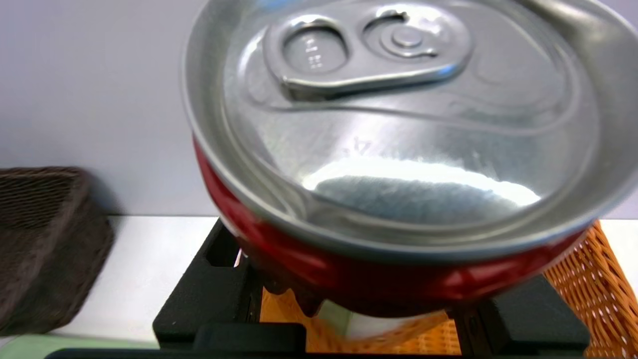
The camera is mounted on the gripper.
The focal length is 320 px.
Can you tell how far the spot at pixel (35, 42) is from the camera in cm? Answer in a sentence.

The camera sees the spot at pixel (35, 42) at a depth of 26.5 centimeters.

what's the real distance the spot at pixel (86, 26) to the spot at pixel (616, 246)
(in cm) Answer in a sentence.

A straight line from the spot at pixel (86, 26) to the spot at pixel (616, 246) would be 53.8 centimeters long.

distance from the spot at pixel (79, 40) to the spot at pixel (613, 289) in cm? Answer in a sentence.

Taking depth into account, the spot at pixel (79, 40) and the spot at pixel (613, 289) are 44.5 centimeters apart.

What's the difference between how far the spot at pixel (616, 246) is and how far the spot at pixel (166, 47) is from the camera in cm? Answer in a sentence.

Along the optical axis, the spot at pixel (616, 246) is offset behind the spot at pixel (166, 47) by 8.3 centimeters.

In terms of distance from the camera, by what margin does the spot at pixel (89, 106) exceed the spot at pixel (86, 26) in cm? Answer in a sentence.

The offset in depth of the spot at pixel (89, 106) relative to the spot at pixel (86, 26) is 6.2 centimeters.

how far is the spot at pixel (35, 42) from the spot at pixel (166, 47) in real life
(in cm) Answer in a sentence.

The vector from the spot at pixel (166, 47) to the spot at pixel (35, 42) has a length of 11.3 centimeters.

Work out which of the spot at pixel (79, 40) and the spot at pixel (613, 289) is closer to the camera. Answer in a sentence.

Of the spot at pixel (79, 40) and the spot at pixel (613, 289), nearest the camera position is the spot at pixel (613, 289).

